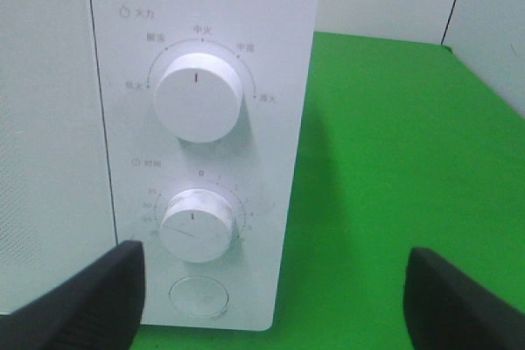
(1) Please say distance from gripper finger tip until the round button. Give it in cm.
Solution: Roughly 16.6 centimetres
